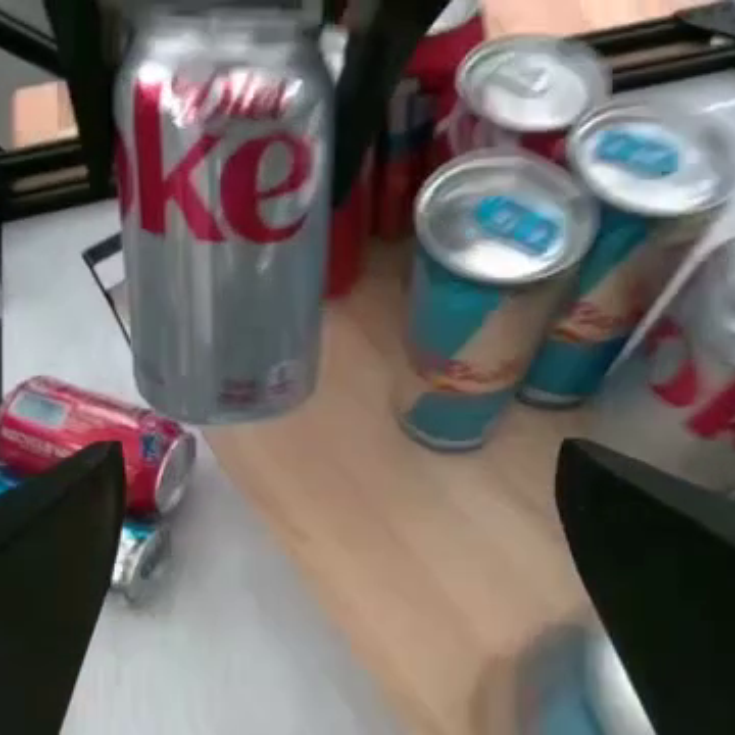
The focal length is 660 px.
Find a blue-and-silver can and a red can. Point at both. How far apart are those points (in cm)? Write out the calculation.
Blue-and-silver can: pixel (650, 156), depth: about 20.9 cm
Red can: pixel (56, 417), depth: about 41.8 cm
Difference across the image: about 27.9 cm
Depth difference = 41.8 - 20.9 = 20.9 cm
Total distance = sqrt(difference across the image^2 + depth difference^2) = sqrt(27.9^2 + 20.9^2) = 34.9 cm
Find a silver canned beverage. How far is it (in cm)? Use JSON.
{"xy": [225, 109], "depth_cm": 16.4}
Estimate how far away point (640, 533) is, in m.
0.089
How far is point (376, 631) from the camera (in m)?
0.267
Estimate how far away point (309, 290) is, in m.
0.202
